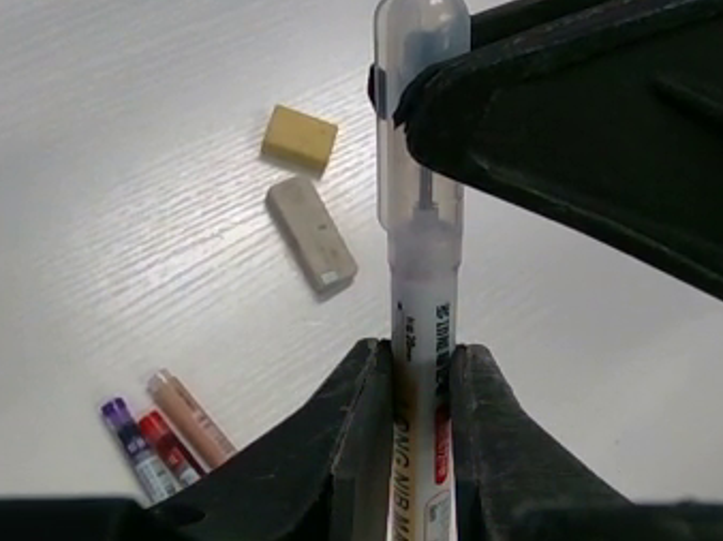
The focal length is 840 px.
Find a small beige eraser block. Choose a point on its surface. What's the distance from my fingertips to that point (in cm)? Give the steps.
Where the fingertips would meet: pixel (422, 358), depth ≈ 14.9 cm
Small beige eraser block: pixel (300, 137), depth ≈ 39.9 cm
Ahead = object depth - fingertip depth = 39.9 - 14.9 = 25.0 cm
Right of the fingertips ≈ -6.8 cm
Down from the fingertips ≈ -7.8 cm
Total distance = sqrt(ahead^2 + right^2 + down^2) = sqrt(25.0^2 + (-6.8)^2 + (-7.8)^2) = 27.1 cm
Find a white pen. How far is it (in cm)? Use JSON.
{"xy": [422, 20], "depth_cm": 11.6}
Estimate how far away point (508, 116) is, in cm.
11.6
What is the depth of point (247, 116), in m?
0.41
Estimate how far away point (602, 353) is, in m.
0.43
